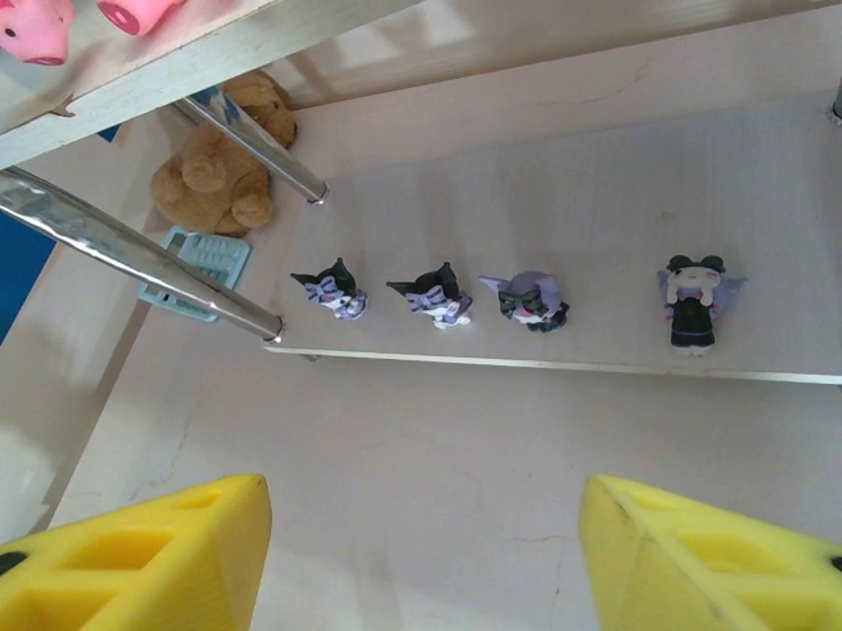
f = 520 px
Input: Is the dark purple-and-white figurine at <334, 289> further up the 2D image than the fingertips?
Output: yes
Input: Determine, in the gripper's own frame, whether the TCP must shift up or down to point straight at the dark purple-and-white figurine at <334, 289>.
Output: down
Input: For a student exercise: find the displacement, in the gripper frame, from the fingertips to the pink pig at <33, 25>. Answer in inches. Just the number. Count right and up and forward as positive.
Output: -5.7, 3.3, 5.7
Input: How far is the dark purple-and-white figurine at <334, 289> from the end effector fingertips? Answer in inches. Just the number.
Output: 13.5
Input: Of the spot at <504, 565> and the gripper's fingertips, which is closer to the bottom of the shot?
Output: the spot at <504, 565>
